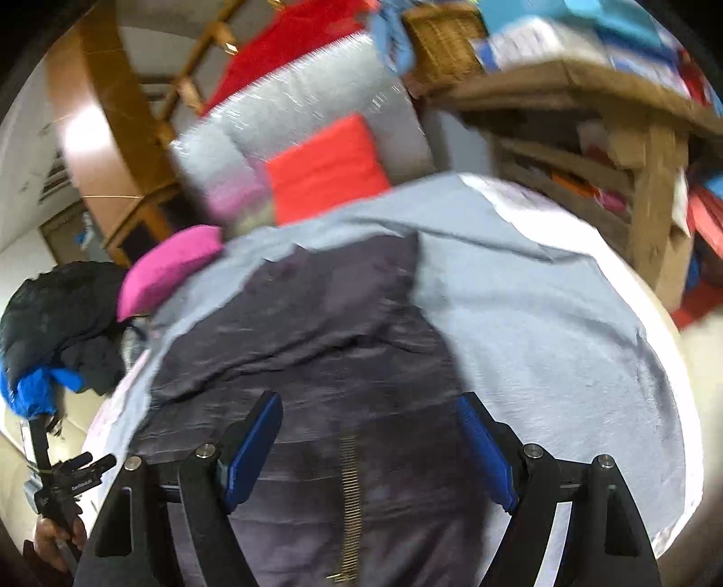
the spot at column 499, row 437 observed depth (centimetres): 8
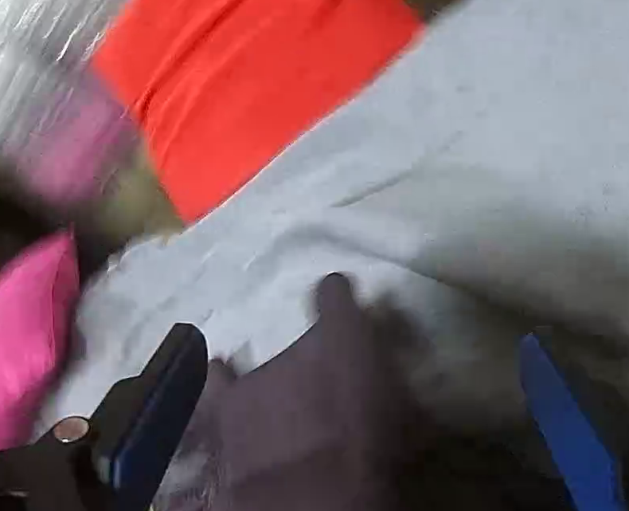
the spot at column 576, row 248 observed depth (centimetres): 20
